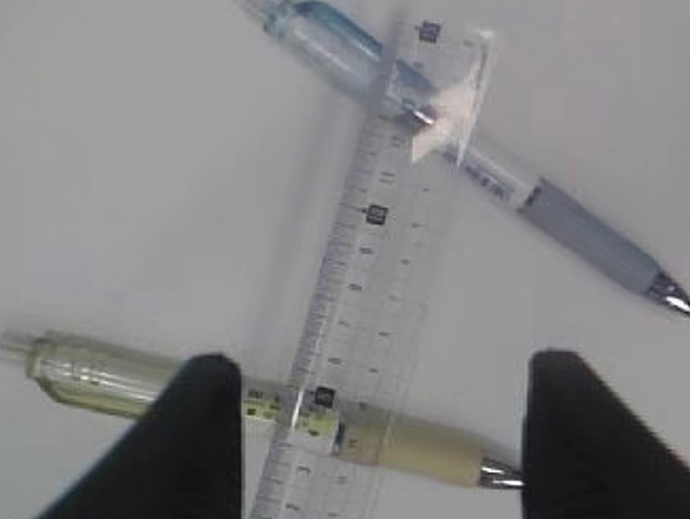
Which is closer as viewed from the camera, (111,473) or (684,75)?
(111,473)

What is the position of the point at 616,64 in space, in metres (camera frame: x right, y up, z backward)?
(0.073, 0.052, -0.273)

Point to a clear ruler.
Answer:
(384, 255)

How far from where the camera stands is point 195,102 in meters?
0.28

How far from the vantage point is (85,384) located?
27.9 centimetres

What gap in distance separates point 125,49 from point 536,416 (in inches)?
7.69

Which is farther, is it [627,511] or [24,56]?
[24,56]

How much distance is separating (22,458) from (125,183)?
8.0 cm

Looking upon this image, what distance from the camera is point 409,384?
0.29m

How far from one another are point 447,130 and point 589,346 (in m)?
0.07

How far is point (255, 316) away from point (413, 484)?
0.206 ft

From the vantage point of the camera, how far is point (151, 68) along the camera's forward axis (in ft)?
0.90

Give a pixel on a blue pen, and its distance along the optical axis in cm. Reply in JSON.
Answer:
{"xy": [532, 200], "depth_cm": 27.3}

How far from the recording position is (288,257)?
28.2cm

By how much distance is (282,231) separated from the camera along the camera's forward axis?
0.28 meters

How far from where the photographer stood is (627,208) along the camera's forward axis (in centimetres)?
27.9

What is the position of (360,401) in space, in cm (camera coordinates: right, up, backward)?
(0.4, -3.8, -28.7)

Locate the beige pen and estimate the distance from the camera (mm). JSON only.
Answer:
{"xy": [89, 371], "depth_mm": 279}

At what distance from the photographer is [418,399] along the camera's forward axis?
287 millimetres
